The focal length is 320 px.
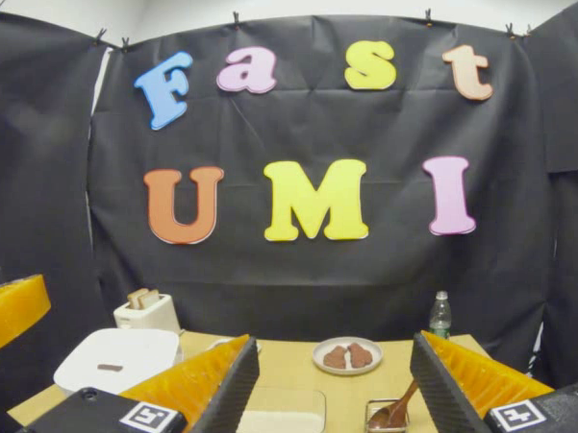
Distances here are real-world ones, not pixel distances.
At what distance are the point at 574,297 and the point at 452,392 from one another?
1.132 metres

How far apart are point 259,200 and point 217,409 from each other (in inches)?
39.22

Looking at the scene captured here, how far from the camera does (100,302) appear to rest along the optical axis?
1031mm

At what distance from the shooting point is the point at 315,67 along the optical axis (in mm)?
1054

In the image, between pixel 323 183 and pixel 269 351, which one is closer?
pixel 269 351

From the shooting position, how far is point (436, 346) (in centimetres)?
11.6

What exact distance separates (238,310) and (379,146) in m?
0.829

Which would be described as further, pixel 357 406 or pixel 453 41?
pixel 453 41

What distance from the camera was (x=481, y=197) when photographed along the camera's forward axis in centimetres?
94.4

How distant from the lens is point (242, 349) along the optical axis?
13.1 centimetres

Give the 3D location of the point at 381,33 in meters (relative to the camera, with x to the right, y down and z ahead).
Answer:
(0.352, -0.879, 1.032)

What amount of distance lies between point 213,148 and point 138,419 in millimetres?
1106

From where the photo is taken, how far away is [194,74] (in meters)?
1.100

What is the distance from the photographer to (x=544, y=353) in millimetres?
775

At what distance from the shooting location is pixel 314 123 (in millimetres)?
1058

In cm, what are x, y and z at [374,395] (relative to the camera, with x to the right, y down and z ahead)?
(18.4, 47.5, 58.6)

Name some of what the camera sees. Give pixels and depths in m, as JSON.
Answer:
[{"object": "flat white lid", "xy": [116, 358], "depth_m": 0.488}, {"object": "bottle", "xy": [440, 315], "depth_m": 0.713}, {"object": "toaster", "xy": [145, 312], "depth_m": 0.803}, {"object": "wooden spoon", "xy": [392, 412], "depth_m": 0.416}]

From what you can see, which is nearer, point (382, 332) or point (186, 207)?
point (382, 332)
